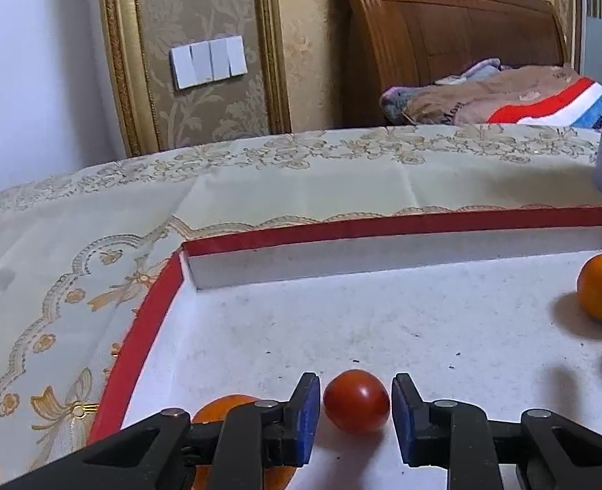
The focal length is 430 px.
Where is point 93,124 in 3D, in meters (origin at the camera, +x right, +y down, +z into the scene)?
(-0.447, -0.260, 0.811)

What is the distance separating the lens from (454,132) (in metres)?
0.51

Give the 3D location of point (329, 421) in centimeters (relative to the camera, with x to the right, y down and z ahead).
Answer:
(1.1, 7.5, 17.2)

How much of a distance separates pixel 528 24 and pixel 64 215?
2131 millimetres

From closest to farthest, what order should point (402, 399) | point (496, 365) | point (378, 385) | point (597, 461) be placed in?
point (597, 461) → point (402, 399) → point (378, 385) → point (496, 365)

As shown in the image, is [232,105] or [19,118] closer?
[19,118]

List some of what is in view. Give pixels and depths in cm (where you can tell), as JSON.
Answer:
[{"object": "orange", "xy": [223, 410]}, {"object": "small red tomato", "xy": [357, 401], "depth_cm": 14.8}, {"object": "red-rimmed white tray", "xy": [303, 235], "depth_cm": 25.4}, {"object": "embroidered tablecloth", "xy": [46, 255], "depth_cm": 34.9}, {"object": "bed headboard", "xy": [446, 32], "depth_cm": 126.1}]

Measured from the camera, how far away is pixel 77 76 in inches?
29.53

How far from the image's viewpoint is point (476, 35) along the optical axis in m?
1.39

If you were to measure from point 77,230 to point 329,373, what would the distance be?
0.31 metres

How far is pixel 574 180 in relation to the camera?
0.37 m

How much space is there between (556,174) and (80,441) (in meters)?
0.46

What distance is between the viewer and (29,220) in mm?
436

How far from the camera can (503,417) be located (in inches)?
6.25

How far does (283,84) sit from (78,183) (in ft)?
2.01

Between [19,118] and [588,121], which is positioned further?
[588,121]

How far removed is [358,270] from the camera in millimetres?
260

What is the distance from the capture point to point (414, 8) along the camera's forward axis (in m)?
1.15
